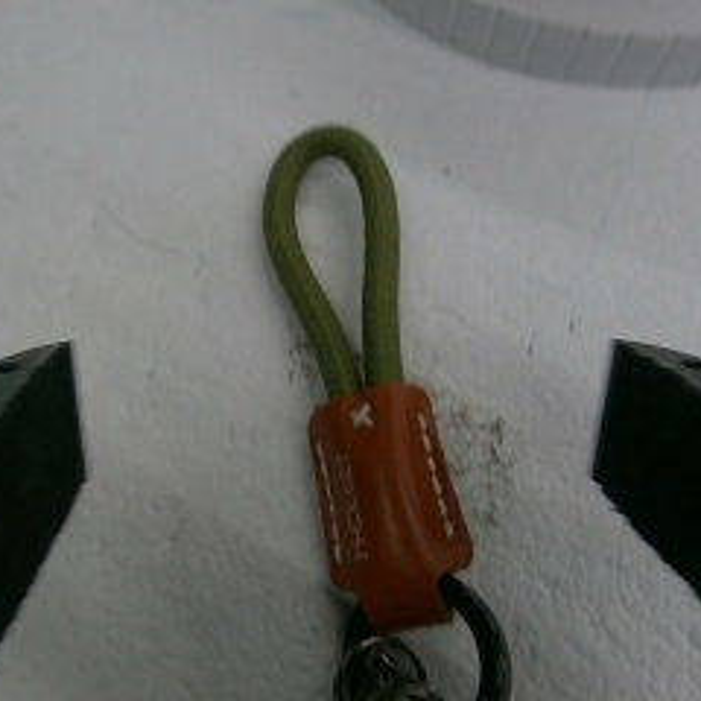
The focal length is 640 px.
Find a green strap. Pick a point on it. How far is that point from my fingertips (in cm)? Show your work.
Where the fingertips would meet: at (321, 386), depth ≈ 11.2 cm
Green strap: at (337, 141), depth ≈ 14.6 cm
Forward = object depth − fingertip depth = 14.6 − 11.2 = 3.4 cm
Right of the fingertips ≈ 0.6 cm
Down from the fingertips ≈ -5.5 cm
Straight-line distance = √(forward² + right² + down²) = √(3.4² + 0.6² + (-5.5)²) = 6.5 cm
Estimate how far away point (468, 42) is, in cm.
16.1
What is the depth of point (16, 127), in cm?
16.1
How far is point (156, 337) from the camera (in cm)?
13.5
